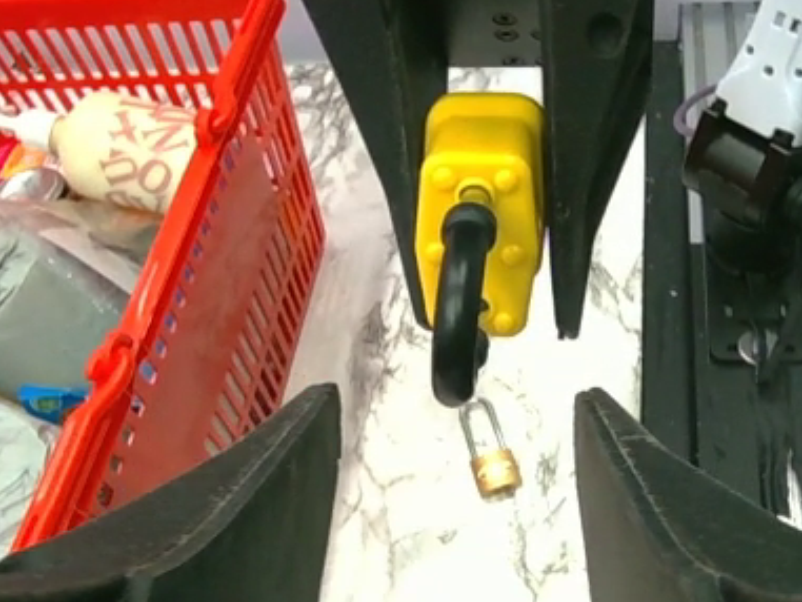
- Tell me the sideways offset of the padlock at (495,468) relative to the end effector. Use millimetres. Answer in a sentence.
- Seen from the wrist camera, the padlock at (495,468) is offset from the fingertips by 10 millimetres right.
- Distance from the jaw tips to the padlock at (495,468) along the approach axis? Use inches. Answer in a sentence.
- The padlock at (495,468) lies ahead of the gripper tips, along the gripper axis, by 7.4 inches.
